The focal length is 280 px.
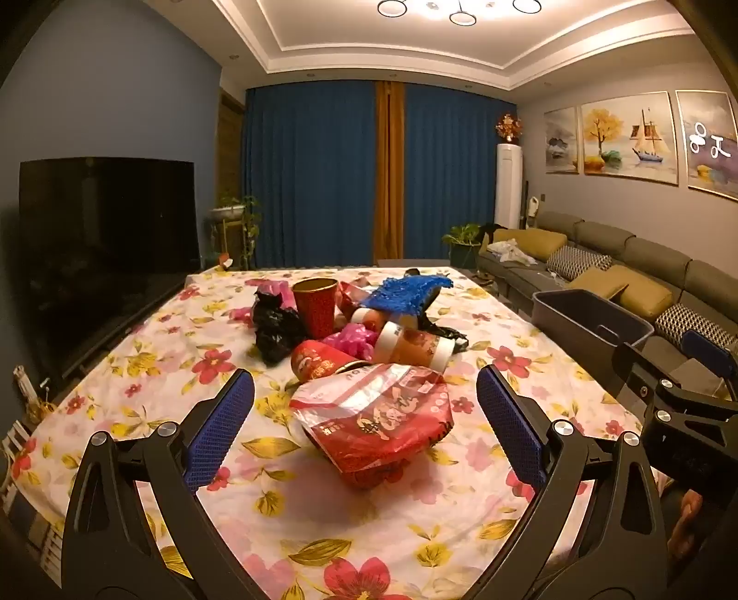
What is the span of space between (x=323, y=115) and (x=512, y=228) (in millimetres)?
2741

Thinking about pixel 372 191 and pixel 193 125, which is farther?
pixel 372 191

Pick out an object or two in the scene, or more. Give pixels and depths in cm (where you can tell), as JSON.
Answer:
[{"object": "large dark TV", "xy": [106, 240]}, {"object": "black bag", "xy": [277, 328], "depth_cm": 38.0}, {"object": "floral-cloth table", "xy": [277, 508], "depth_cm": 17.1}, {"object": "fallen red cup", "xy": [318, 360], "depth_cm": 29.2}, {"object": "upright red cup", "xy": [316, 307], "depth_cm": 42.8}]

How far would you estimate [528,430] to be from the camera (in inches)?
2.55

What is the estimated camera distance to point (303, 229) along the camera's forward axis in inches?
131.85

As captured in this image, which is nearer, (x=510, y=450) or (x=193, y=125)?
(x=510, y=450)

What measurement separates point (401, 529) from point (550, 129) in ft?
12.394

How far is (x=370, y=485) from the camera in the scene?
0.633 feet

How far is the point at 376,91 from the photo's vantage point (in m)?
2.835

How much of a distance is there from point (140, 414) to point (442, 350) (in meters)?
0.369

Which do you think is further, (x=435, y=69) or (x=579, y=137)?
(x=435, y=69)

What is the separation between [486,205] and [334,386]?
3748 millimetres

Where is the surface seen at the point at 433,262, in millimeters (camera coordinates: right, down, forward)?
(541, -256, 2205)

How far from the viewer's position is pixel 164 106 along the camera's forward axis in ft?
4.034

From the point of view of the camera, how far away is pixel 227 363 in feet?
1.190

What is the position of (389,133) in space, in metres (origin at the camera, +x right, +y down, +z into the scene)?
(0.297, -1.962, 3.035)

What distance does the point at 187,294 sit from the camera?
0.623m

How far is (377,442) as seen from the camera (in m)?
0.172
